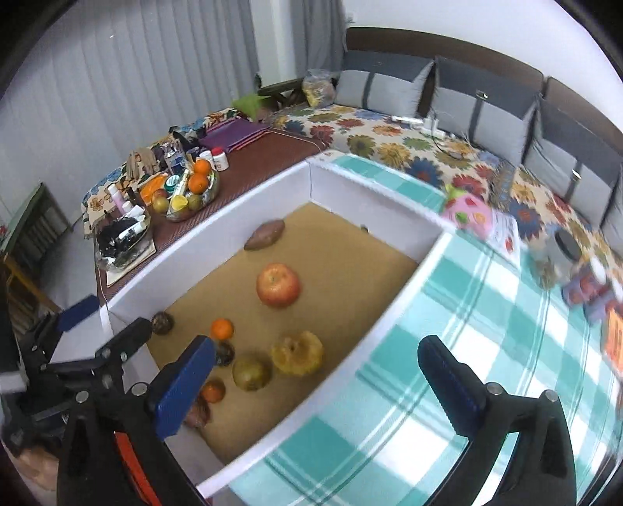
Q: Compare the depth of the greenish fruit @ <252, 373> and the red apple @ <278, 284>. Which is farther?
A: The red apple is further.
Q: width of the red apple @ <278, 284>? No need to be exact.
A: roughly 7 centimeters
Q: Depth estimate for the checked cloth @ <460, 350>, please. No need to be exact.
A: About 31 centimeters from the camera.
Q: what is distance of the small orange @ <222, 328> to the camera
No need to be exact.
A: About 34 centimeters.
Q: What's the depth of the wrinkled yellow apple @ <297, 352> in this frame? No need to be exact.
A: About 28 centimeters.
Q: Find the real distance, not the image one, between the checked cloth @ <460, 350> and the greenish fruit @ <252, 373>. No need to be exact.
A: Around 30 centimeters, point to point.
